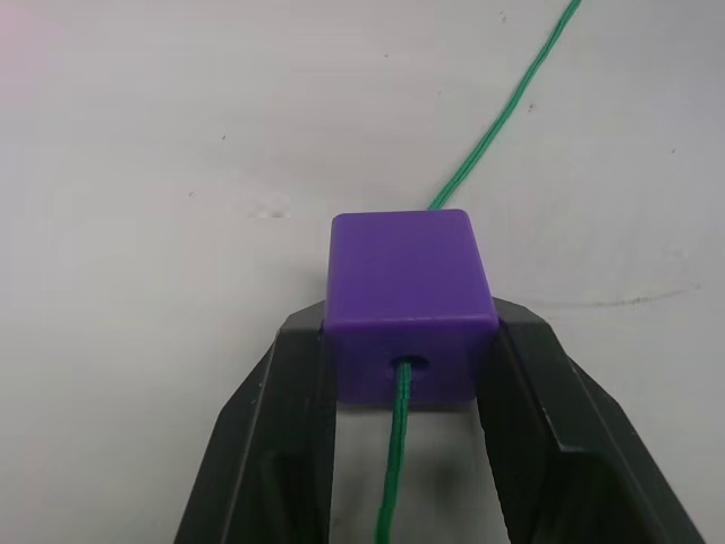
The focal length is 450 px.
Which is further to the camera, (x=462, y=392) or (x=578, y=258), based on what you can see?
(x=578, y=258)

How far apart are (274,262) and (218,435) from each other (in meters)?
0.066

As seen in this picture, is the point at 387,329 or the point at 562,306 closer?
the point at 387,329

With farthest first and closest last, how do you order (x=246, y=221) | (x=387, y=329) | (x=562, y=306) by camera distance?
1. (x=246, y=221)
2. (x=562, y=306)
3. (x=387, y=329)

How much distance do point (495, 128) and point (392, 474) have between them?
0.347 ft

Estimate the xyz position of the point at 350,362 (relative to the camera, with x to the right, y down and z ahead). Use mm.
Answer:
(-2, 17, 82)

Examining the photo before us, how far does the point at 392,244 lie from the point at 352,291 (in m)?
0.014

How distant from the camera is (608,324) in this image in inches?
4.23

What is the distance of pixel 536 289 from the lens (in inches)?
4.46

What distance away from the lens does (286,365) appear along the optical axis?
71mm

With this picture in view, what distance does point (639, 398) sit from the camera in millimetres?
99

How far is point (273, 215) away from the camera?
13.2 centimetres

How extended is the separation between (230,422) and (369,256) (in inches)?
1.51

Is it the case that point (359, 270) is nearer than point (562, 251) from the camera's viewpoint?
Yes

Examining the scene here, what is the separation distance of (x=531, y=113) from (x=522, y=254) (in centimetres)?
5.4

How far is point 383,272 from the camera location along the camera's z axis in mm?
82

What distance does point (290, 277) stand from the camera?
12.1cm

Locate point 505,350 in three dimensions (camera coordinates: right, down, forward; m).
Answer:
(0.024, 0.013, 0.074)

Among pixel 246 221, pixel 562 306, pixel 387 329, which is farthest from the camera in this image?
pixel 246 221

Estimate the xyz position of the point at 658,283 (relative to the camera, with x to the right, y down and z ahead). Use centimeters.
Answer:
(7.5, 0.3, 11.1)

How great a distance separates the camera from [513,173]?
5.14 inches

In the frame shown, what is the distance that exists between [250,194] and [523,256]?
81 mm

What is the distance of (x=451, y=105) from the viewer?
149mm
